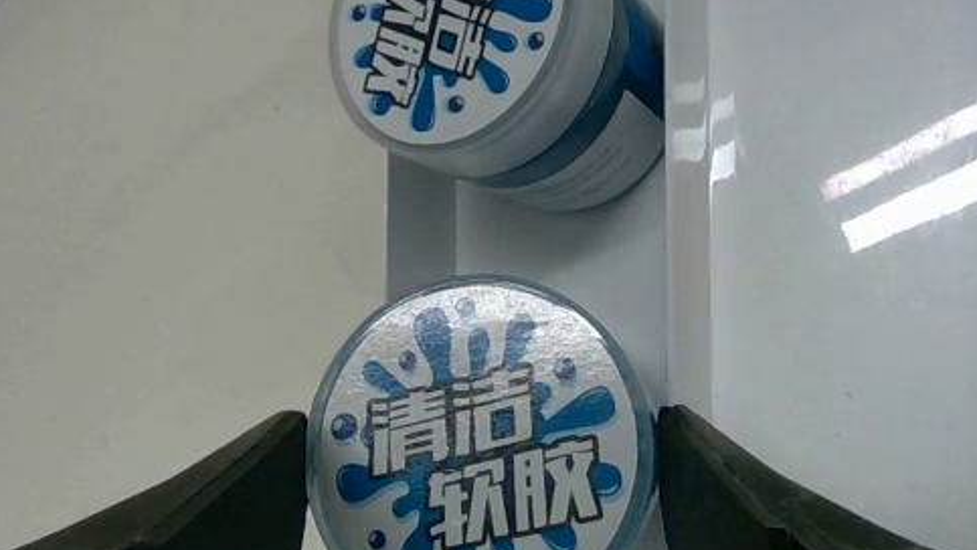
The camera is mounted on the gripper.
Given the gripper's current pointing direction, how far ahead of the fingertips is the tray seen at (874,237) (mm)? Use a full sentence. Ignoring sideways offset, the tray seen at (874,237) is ahead of the fingertips along the gripper's axis by 60 millimetres.
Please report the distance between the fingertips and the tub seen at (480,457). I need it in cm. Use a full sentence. From the end effector fingertips to the tub seen at (480,457) it is 1.9 centimetres.
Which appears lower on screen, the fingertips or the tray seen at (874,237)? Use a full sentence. In the photo, the fingertips appear lower than the tray seen at (874,237).
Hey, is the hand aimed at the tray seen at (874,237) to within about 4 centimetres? Nope
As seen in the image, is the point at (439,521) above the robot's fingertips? Nope.
